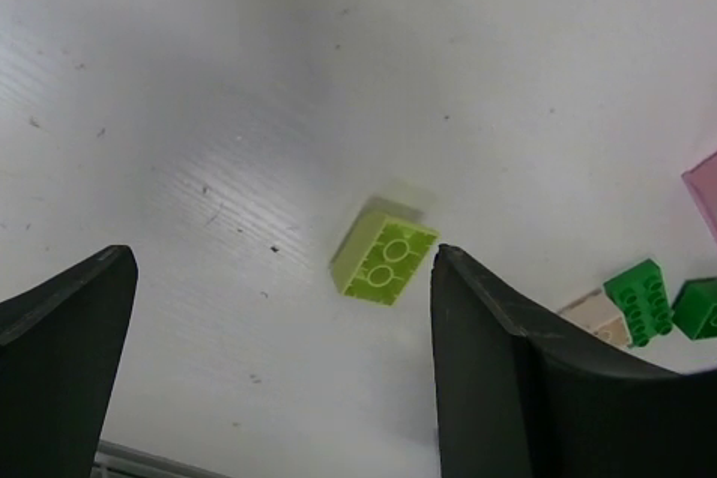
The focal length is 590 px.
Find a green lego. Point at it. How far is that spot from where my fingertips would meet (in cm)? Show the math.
Where the fingertips would meet: at (261, 262), depth ≈ 14.9 cm
Green lego: at (384, 250), depth ≈ 27.9 cm
Ahead = object depth - fingertip depth = 27.9 - 14.9 = 13.0 cm
Right of the fingertips ≈ 5.2 cm
Down from the fingertips ≈ 0.9 cm
Straight-line distance = √(ahead² + right² + down²) = √(13.0² + 5.2² + 0.9²) = 14.0 cm
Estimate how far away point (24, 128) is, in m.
0.23
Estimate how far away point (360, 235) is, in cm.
28.6
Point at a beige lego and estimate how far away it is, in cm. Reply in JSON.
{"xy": [594, 311], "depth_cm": 35.0}
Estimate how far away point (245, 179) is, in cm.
26.8
